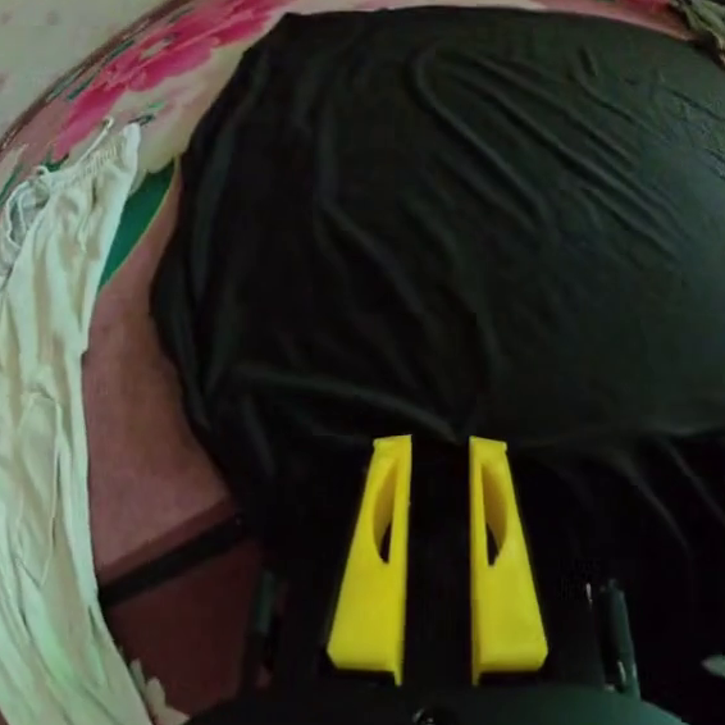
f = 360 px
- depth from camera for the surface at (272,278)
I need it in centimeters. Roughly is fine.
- 21 centimeters.
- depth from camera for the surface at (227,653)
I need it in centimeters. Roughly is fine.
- 15 centimeters.
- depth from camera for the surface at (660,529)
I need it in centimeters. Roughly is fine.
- 12 centimeters.
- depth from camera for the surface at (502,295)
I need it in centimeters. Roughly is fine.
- 18 centimeters.
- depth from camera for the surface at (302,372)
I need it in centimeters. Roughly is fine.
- 19 centimeters.
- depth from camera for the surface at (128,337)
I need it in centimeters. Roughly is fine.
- 23 centimeters.
